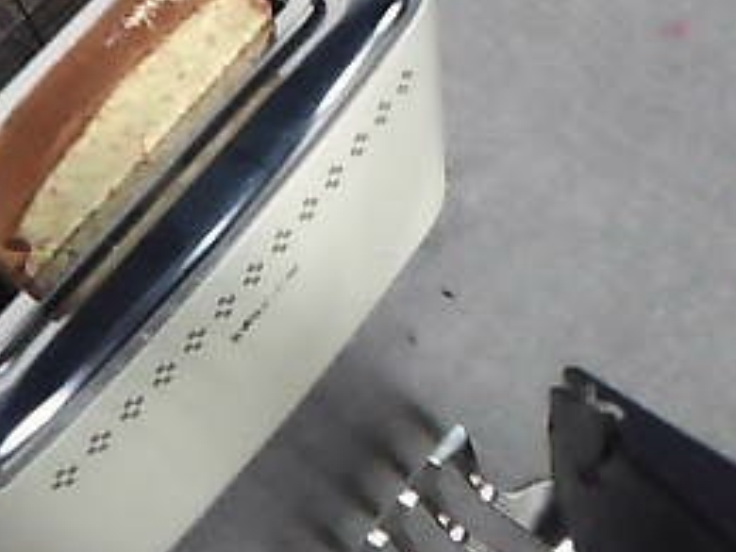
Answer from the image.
Q1. Which has the larger depth value, the surface at 335,488 or the surface at 75,202?
A1. The surface at 335,488.

Q2. 280 millimeters: is the surface at 527,375 farther than that from the camera? Yes or no?
A2. Yes.

Q3. Does the surface at 38,168 fall at a range of less than 190 millimeters from the camera? Yes or no?
A3. No.

Q4. what depth is the surface at 556,157 at
Measure in mm.
A4. 555 millimeters.

Q5. Estimate the camera's range to the surface at 542,502. Measure in mm.
A5. 499 millimeters.

Q6. Depth to the surface at 426,426, please. Measure in mm.
A6. 516 millimeters.

